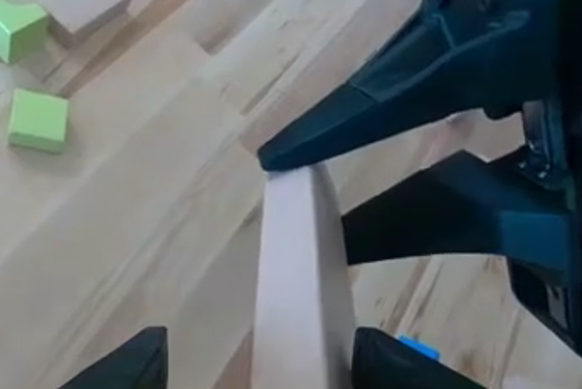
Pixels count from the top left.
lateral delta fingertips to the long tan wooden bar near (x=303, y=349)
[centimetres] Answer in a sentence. In the left-right direction, the long tan wooden bar near (x=303, y=349) is displaced from the claw by 0.6 cm to the right.
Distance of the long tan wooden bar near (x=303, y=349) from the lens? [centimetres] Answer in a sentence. The range from the camera to the long tan wooden bar near (x=303, y=349) is 10.4 cm.
